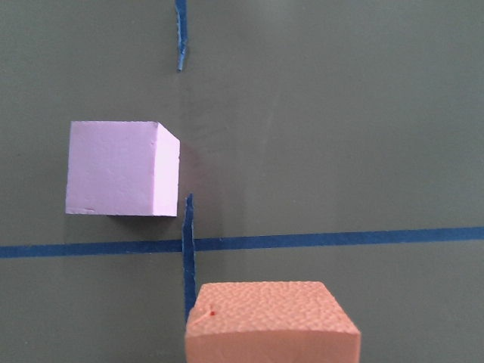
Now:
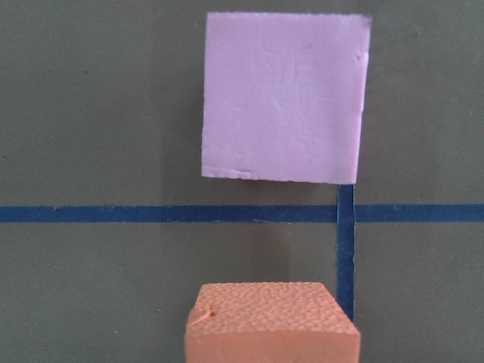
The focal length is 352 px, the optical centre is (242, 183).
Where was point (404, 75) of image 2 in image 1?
[221, 152]
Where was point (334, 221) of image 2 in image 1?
[180, 250]
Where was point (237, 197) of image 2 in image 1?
[115, 236]
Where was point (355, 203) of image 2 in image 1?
[194, 238]
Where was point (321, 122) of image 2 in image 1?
[133, 180]
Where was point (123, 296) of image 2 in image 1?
[32, 312]
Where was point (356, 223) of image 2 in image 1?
[195, 251]
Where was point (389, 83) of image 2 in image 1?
[212, 158]
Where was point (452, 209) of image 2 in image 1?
[258, 239]
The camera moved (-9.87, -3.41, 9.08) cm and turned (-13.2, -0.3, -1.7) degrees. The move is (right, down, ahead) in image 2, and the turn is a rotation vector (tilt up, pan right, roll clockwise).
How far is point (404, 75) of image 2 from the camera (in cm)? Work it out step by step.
Match in image 1: (221, 152)
Lens distortion: small
Corrected for the turn = (221, 152) rotated by (13.2, 0.3, 1.7) degrees = (224, 66)
Parallax in x = 224 - 404 = -180 px
Pixels from centre = 224 - 242 = -18 px
Depth = (focal length * move right - pixels from centre * move ahead) / parallax = (352 * (-9.87) - (-18) * 9.08) / (-180) = (-3474.24 - (-163.44)) / (-180) = -3310.8 / (-180) = 18.4 cm
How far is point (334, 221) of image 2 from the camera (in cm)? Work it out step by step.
Match in image 1: (180, 250)
Lens distortion: small
Corrected for the turn = (180, 250) rotated by (13.2, 0.3, 1.7) degrees = (182, 166)
Parallax in x = 182 - 334 = -152 px
Pixels from centre = 182 - 242 = -60 px
Depth = (focal length * move right - pixels from centre * move ahead) / parallax = (352 * (-9.87) - (-60) * 9.08) / (-152) = (-3474.24 - (-544.8)) / (-152) = -2929.44 / (-152) = 19.3 cm
